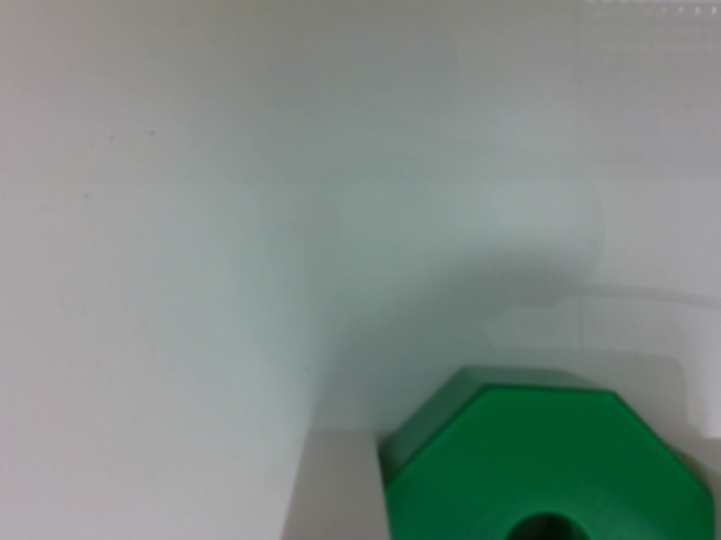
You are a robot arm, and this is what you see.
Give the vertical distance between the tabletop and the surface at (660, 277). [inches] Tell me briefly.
Relative to the tabletop, the height of the surface at (660, 277) is 0 inches.
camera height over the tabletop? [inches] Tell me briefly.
The lens's height over the tabletop is 6 inches.
